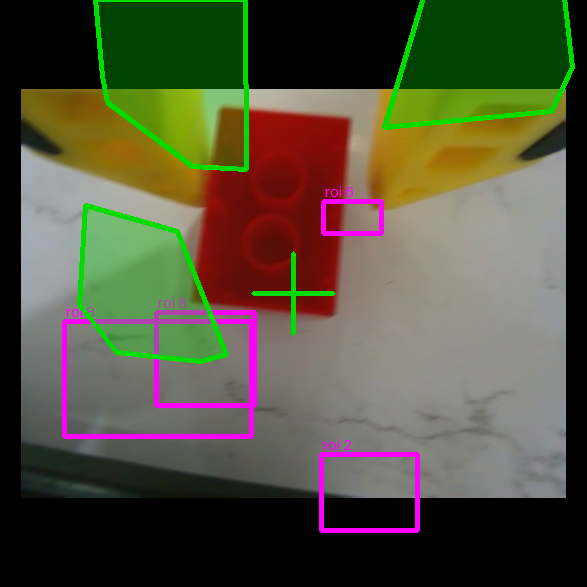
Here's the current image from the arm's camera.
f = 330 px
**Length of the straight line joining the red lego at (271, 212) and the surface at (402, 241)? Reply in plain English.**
They're about 4.2 cm apart.

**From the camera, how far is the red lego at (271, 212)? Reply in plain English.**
About 8.2 cm from the camera.

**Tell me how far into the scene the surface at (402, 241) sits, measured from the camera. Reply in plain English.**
Roughly 9.9 cm from the viewpoint.

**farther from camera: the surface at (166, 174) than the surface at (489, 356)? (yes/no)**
No.

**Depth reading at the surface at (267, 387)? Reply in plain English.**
9.4 cm from the camera.

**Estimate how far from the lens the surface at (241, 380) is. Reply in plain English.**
The depth is 9.4 cm.

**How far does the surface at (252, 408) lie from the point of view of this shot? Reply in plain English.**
Looks like 9.3 cm.

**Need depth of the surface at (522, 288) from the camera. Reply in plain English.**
Roughly 9.8 cm from the viewpoint.

